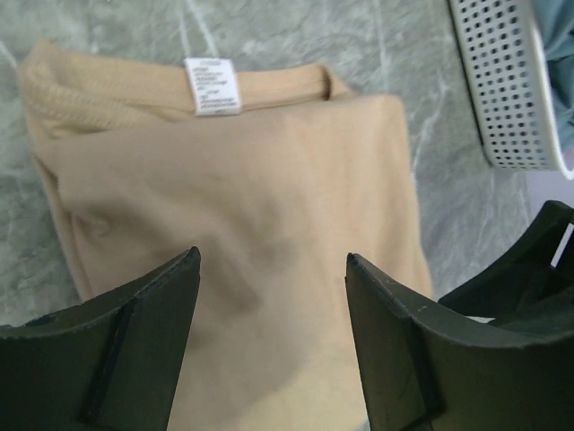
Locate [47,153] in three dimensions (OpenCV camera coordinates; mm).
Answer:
(-95, -25, 138)

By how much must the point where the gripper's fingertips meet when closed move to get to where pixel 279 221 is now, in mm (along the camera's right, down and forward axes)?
(2, -16, 46)

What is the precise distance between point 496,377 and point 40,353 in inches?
2.69

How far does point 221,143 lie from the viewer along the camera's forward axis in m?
0.176

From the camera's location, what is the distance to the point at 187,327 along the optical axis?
133 mm

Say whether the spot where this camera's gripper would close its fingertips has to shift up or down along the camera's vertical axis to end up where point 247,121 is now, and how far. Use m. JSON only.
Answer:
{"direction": "up", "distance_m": 0.069}

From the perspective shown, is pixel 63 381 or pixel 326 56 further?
pixel 326 56

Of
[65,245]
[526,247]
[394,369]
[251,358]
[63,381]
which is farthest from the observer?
[526,247]

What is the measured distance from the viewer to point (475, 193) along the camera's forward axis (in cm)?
45.3

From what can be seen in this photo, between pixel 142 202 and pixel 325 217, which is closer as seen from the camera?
pixel 142 202

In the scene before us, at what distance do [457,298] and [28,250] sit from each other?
0.284 metres

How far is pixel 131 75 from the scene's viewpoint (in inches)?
6.89

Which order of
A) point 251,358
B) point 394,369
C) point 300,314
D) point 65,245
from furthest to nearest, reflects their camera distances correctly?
point 300,314 → point 251,358 → point 65,245 → point 394,369

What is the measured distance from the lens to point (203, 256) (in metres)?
0.172

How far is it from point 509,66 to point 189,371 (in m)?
0.452

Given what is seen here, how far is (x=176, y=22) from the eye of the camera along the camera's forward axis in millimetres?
192

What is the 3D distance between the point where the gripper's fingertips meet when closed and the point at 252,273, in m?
0.040

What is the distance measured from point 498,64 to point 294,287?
38.3cm

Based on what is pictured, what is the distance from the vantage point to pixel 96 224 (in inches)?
5.75

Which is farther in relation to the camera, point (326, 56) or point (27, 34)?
point (326, 56)

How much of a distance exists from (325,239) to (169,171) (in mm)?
103

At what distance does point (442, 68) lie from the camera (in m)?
0.405

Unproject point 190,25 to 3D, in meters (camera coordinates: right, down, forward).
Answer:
(-0.054, -0.109, 0.198)

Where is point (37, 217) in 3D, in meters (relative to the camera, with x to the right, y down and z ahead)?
(-0.106, 0.000, 0.148)

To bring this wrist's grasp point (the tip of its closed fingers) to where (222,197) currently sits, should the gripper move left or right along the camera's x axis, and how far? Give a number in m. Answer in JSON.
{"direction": "left", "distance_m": 0.026}

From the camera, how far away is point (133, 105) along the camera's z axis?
175 millimetres

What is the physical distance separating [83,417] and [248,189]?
0.419ft
